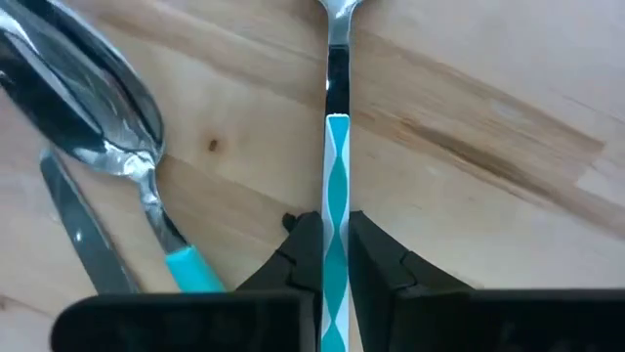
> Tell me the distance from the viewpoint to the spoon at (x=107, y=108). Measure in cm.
10.3 centimeters
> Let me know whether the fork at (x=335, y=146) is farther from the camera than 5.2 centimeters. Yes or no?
Yes
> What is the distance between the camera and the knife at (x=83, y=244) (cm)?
12.0 centimeters
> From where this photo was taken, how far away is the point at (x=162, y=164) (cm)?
11.2 centimeters
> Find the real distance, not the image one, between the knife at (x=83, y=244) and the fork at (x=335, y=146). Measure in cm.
10.3 centimeters
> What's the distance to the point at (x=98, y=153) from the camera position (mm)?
107 millimeters
